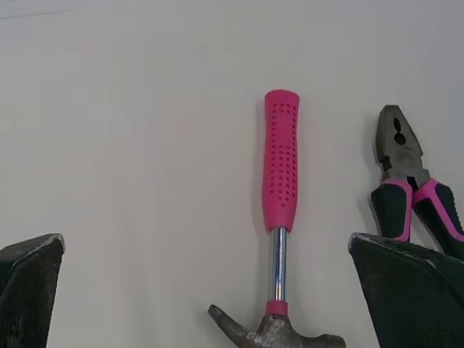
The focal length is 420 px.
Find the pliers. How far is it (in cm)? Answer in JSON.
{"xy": [408, 189], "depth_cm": 25.3}
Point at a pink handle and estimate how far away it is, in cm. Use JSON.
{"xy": [282, 104], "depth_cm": 28.2}
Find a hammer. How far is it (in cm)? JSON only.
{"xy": [274, 345], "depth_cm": 21.2}
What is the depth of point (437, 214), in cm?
24.7
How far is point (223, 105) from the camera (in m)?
0.293
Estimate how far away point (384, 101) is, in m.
0.293
